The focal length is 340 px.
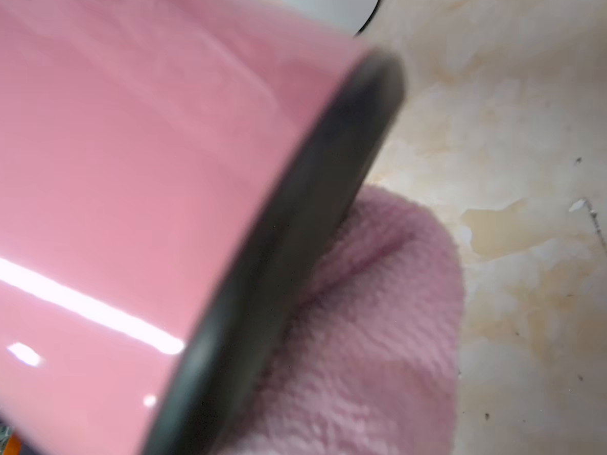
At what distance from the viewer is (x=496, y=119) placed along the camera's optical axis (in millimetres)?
224

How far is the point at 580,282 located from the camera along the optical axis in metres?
0.169

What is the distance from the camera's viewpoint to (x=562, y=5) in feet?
0.729

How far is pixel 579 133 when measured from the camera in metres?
0.191

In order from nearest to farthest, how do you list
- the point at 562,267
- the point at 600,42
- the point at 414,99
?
the point at 562,267 → the point at 600,42 → the point at 414,99

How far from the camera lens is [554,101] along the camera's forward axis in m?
0.205

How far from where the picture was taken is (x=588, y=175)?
0.597ft

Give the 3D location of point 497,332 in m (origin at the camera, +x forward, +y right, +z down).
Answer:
(0.181, 0.093, 0.048)

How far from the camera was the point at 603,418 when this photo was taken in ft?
0.483

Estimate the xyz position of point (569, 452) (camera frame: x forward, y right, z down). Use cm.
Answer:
(14.9, 10.4, 8.4)

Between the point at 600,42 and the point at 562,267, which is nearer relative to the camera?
the point at 562,267

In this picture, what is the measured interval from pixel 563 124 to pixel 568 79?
0.024m

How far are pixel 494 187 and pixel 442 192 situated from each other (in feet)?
0.092

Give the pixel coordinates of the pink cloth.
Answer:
[349, 376]

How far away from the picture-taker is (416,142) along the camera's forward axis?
10.18 inches

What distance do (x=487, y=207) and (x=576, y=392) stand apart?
9.1cm

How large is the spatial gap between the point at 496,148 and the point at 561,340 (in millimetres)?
102

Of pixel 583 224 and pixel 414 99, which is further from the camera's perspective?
pixel 414 99
